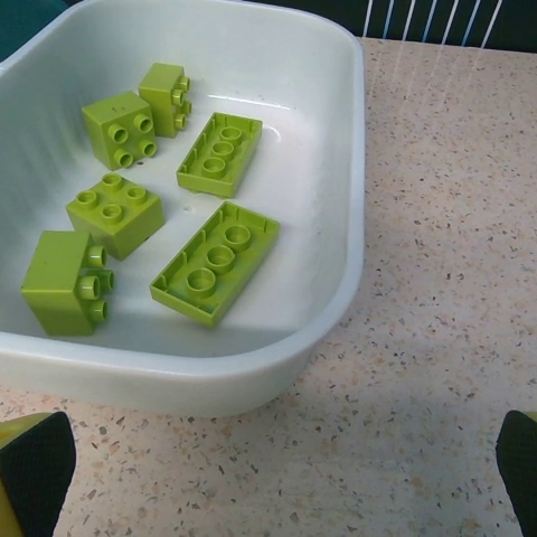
[INFO] gripper advance to level with the white tub @ (7,159): 13.5 cm
[INFO] the light green brick @ (119,122) left-right relation to gripper: Left
[INFO] offset from gripper axis to the white tub @ (7,159): Left by 12.8 cm and up by 3.1 cm
[INFO] end effector to the light green brick @ (119,122) axial: 17.9 cm
[INFO] Camera frame vertical offset sign from the gripper's centerline for the light green brick @ (119,122): Up
